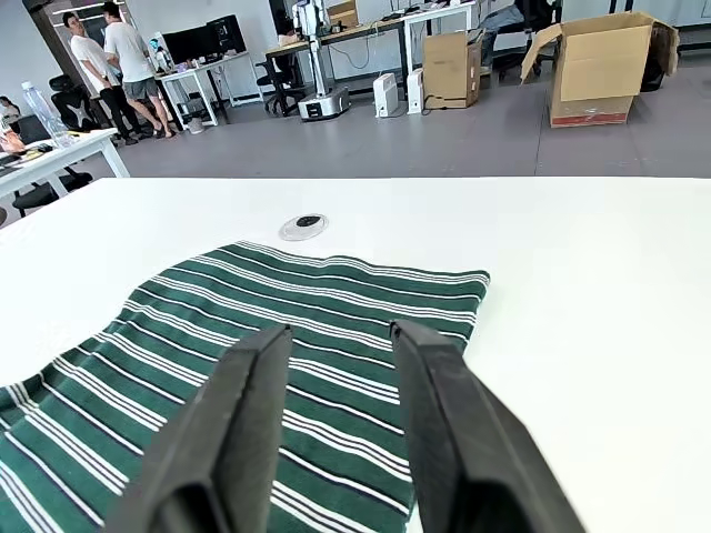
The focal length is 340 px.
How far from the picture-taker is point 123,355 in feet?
0.950

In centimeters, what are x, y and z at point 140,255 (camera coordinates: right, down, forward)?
(-27.1, -4.2, 43.1)

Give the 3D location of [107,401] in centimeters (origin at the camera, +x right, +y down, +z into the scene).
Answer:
(-18.7, 8.5, 25.6)

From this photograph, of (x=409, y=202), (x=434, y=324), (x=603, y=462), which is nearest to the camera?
(x=603, y=462)

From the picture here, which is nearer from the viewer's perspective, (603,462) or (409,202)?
(603,462)

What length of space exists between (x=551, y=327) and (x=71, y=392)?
368 mm

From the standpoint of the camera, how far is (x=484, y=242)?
0.313m

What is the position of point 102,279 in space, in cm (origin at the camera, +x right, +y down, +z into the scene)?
(-29.8, -1.1, 40.1)

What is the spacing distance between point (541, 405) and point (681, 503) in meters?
0.070

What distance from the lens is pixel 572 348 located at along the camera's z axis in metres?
0.221

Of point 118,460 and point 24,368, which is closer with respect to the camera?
point 118,460

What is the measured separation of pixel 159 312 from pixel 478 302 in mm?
289

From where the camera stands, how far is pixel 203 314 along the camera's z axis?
12.24 inches

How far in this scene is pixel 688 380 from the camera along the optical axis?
0.195 m

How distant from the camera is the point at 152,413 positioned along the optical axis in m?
0.240

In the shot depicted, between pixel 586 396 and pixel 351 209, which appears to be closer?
pixel 586 396

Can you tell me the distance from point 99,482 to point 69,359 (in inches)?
5.77

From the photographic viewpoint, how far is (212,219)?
0.476 meters

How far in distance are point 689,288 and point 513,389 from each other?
164 millimetres

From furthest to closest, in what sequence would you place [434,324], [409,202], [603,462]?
[409,202], [434,324], [603,462]

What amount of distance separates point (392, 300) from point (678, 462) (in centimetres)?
18.9

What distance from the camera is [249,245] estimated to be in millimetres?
399

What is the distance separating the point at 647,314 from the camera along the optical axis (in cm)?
23.0
